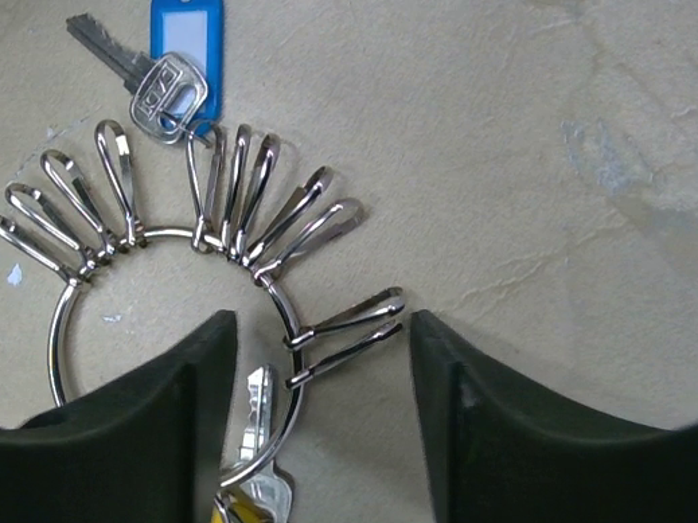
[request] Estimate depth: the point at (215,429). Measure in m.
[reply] around 0.120 metres
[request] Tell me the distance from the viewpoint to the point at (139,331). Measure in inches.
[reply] around 6.5 inches
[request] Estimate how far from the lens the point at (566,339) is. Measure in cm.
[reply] around 15.0 centimetres
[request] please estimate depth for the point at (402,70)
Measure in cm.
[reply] around 15.0 centimetres
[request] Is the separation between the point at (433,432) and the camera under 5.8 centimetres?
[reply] no
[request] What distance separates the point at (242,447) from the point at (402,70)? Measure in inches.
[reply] around 4.8 inches
